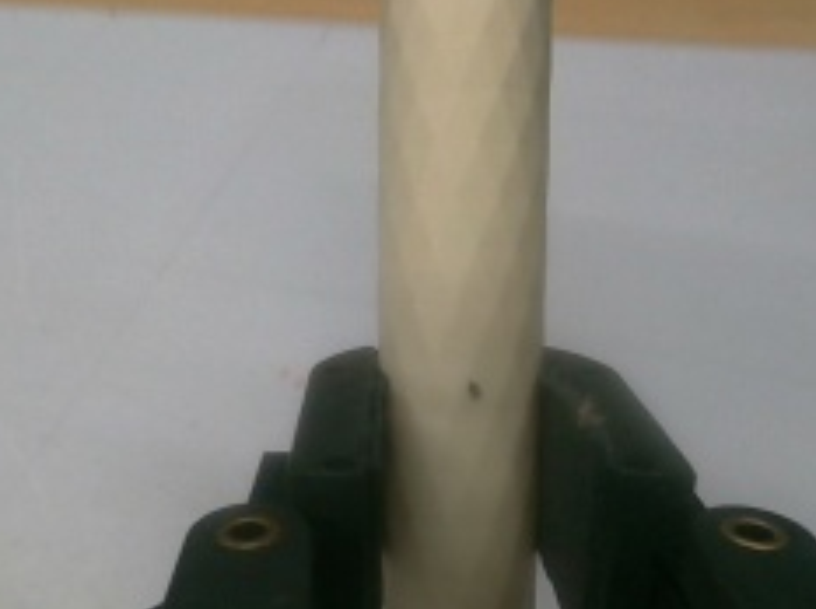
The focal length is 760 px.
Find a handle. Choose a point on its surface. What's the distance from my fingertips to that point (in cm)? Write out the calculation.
Where the fingertips would meet: pixel (454, 436), depth ≈ 11.2 cm
Handle: pixel (460, 236), depth ≈ 8.6 cm
Forward = object depth - fingertip depth = 8.6 - 11.2 = -2.6 cm
Right of the fingertips ≈ -0.1 cm
Down from the fingertips ≈ -2.4 cm
Straight-line distance = √(forward² + right² + down²) = √((-2.6)² + (-0.1)² + (-2.4)²) = 3.5 cm
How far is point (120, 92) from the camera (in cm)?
32.7
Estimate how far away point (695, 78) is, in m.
0.28
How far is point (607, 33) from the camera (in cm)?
32.2
